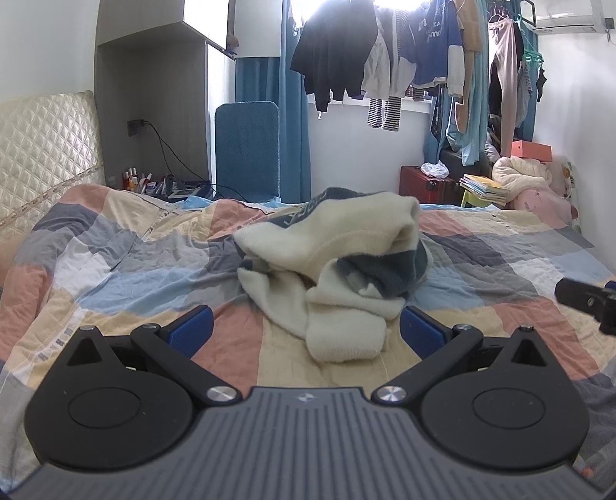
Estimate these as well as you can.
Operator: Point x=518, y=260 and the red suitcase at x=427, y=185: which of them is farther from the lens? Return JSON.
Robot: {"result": "red suitcase at x=427, y=185"}
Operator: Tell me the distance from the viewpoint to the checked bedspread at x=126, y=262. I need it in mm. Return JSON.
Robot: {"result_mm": 656}
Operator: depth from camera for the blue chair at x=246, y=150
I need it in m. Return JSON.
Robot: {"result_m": 1.537}
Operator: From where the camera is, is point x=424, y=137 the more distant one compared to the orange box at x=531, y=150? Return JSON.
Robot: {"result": true}
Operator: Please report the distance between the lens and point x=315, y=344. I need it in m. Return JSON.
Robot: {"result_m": 0.400}
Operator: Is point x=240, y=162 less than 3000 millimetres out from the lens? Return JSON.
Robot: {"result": true}
